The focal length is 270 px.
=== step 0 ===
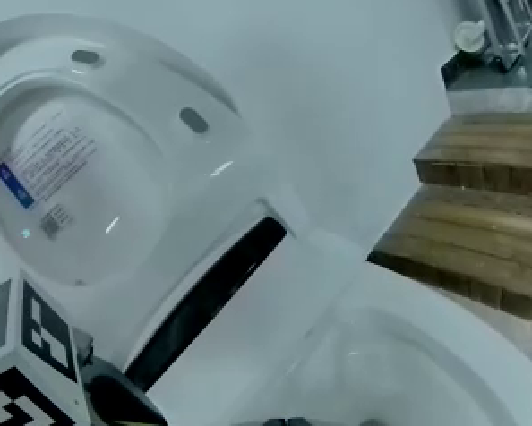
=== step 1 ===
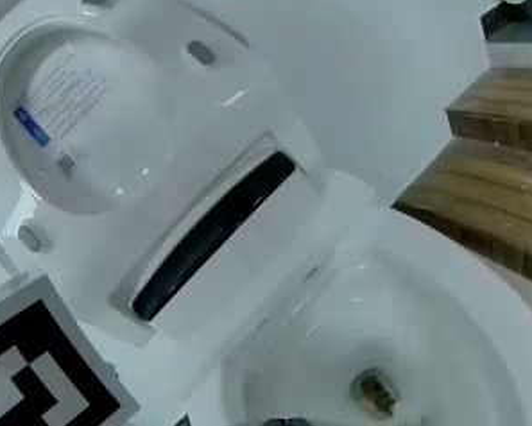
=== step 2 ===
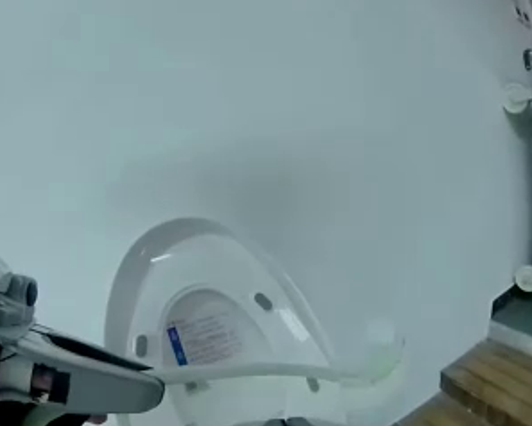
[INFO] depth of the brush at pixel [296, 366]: 43.5 cm.
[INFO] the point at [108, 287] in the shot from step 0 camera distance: 27.3 cm.
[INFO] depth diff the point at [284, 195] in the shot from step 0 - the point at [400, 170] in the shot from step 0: -49.4 cm.
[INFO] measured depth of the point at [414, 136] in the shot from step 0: 89.6 cm.
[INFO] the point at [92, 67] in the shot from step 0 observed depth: 32.0 cm.
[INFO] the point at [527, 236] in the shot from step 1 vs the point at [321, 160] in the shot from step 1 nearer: The point at [321, 160] in the shot from step 1.
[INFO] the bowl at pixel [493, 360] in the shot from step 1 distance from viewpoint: 15.9 cm.
